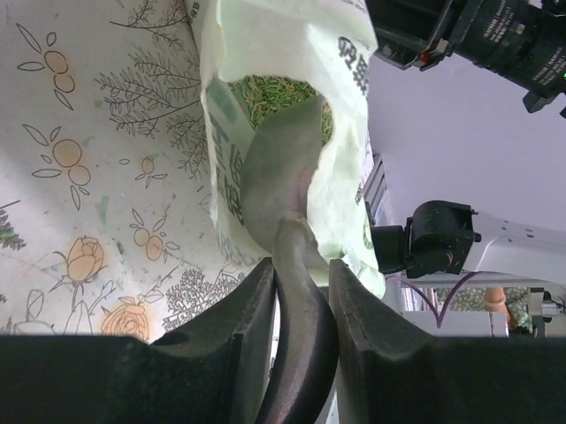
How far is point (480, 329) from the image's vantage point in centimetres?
68.3

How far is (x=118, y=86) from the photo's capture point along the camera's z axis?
185 millimetres

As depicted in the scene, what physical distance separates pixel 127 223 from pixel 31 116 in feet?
0.191

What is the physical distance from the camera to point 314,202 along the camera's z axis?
0.484 feet

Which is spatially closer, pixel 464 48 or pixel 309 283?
pixel 309 283

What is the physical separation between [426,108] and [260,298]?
2.288 feet

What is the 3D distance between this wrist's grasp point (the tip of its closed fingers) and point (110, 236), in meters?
0.089

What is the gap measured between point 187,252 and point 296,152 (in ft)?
0.321

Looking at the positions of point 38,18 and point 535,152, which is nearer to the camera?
point 38,18

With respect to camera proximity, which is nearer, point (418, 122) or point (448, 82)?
point (448, 82)

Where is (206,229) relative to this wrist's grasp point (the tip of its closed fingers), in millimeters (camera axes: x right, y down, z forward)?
(-55, -10, 87)

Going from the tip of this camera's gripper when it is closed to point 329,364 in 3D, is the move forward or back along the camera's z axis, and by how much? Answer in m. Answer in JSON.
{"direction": "back", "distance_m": 0.054}

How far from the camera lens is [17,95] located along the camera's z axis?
143 millimetres

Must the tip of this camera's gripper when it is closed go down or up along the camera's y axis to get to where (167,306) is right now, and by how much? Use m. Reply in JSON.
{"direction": "down", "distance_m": 0.029}

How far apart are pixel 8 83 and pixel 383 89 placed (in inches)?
26.14

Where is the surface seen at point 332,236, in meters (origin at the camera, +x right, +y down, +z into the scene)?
(0.020, 0.010, 0.153)

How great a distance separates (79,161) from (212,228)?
0.310 feet

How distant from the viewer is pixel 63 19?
0.162m

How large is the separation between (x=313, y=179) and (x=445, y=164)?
0.670 m

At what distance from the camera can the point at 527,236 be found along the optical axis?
0.428m

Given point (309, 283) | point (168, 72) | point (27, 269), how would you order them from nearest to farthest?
point (309, 283), point (27, 269), point (168, 72)

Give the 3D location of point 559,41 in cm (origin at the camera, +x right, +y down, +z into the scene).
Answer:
(22.1, -13.6, 28.7)

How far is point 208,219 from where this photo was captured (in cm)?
23.9

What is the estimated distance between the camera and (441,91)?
0.679 m

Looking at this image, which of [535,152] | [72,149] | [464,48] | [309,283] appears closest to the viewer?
[309,283]

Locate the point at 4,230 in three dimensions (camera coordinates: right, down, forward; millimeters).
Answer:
(-95, 6, 135)

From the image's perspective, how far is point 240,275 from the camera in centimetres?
26.5
